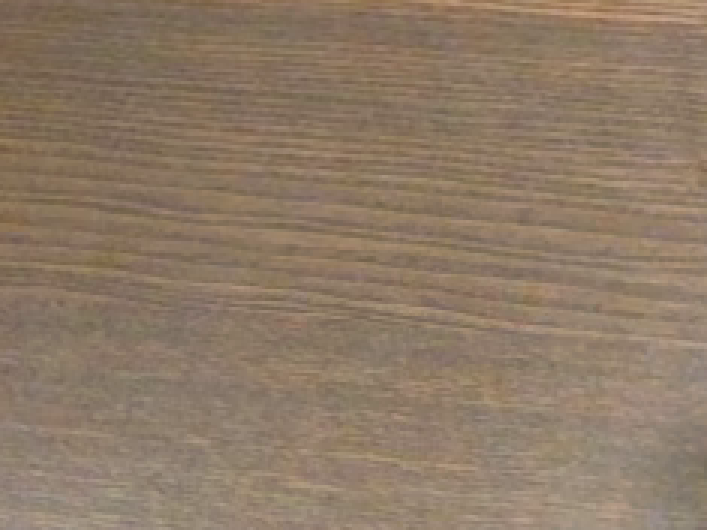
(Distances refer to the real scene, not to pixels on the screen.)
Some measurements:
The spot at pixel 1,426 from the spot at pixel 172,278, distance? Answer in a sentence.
distance from the spot at pixel 1,426 to the spot at pixel 172,278 is roughly 7.7 cm
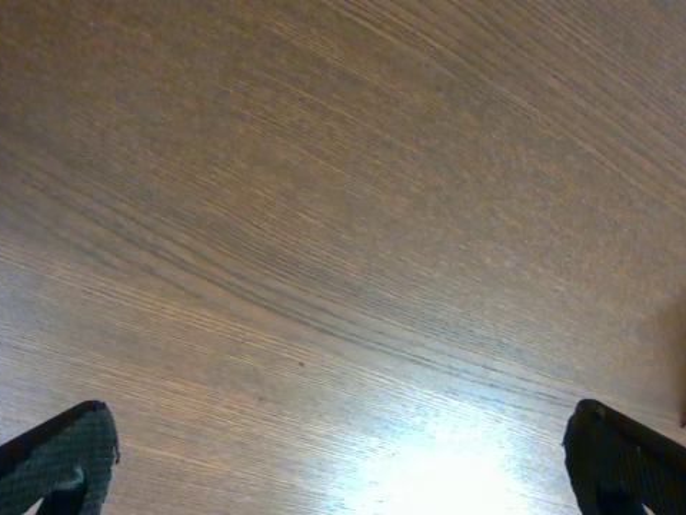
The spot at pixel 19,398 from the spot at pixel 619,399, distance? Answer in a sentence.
distance from the spot at pixel 19,398 to the spot at pixel 619,399 is roughly 39.4 cm
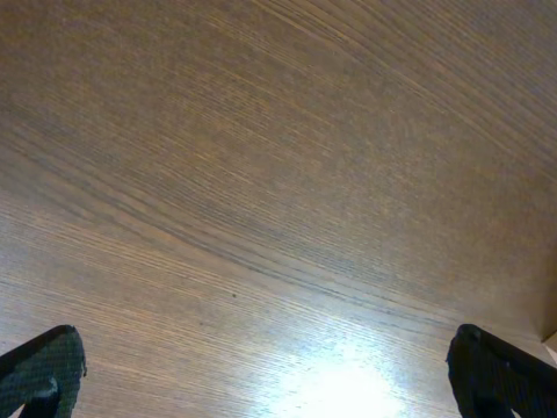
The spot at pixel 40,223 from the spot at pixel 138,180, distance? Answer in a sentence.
distance from the spot at pixel 40,223 to the spot at pixel 138,180 is roughly 6.8 cm
